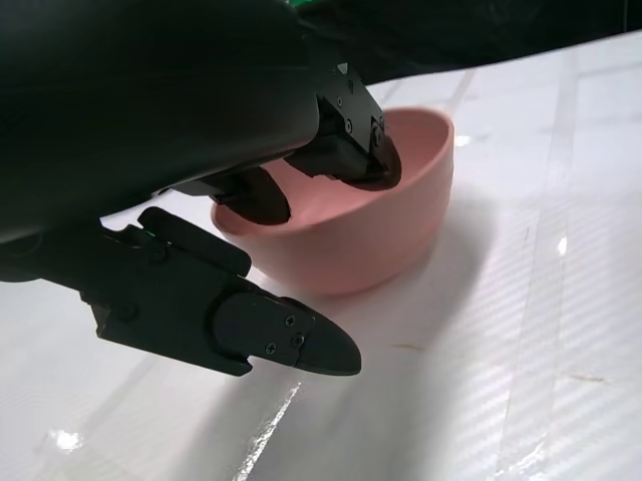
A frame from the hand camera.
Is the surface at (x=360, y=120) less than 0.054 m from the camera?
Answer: Nope.
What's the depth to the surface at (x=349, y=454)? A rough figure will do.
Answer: I'd estimate 13 cm.
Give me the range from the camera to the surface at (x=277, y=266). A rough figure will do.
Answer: That's 18 cm.
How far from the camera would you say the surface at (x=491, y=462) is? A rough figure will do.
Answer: Maybe 11 cm.
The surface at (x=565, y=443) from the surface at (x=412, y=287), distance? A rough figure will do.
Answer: Roughly 9 cm in a straight line.
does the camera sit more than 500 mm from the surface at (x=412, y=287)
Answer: Nope.
